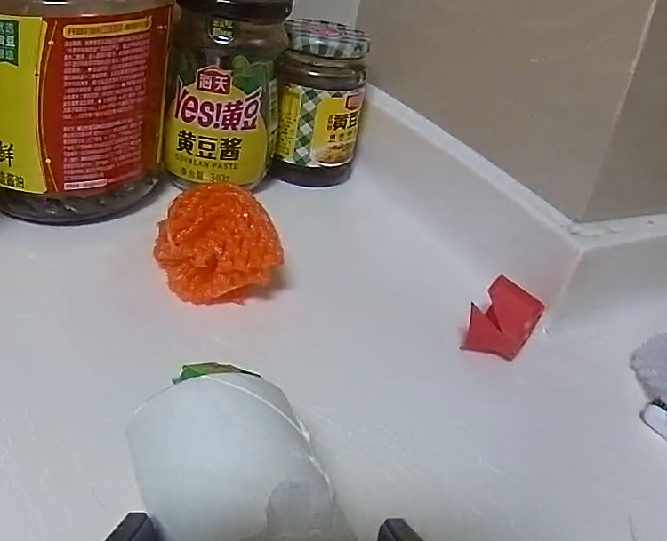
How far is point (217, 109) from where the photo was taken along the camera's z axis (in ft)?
1.197

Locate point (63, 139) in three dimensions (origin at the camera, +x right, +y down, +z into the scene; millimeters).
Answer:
(-135, -71, 314)

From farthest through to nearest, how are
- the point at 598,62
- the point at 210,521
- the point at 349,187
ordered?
the point at 349,187 > the point at 598,62 > the point at 210,521

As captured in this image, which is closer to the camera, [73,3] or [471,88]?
[73,3]

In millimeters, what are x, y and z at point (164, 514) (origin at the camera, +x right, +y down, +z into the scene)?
(-40, 57, 146)

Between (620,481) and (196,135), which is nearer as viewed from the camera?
(620,481)

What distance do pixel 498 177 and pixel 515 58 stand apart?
69 mm

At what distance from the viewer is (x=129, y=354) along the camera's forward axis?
27.3cm

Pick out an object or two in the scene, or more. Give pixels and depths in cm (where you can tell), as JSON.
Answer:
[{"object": "orange mesh ball", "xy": [220, 246]}, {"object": "white paper cup", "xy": [231, 464], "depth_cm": 15.5}, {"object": "red curled scrap", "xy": [503, 322], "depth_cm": 31.1}]

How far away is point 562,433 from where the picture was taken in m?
0.286

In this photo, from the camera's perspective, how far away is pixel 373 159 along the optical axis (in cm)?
45.0

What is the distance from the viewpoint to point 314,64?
1.295 ft

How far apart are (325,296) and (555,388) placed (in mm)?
125

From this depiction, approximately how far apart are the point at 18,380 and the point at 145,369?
0.177ft

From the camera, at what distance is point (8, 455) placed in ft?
0.707

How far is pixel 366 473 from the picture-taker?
24.5 centimetres

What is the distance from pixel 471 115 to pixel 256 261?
172 millimetres

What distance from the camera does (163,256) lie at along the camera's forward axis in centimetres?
31.0
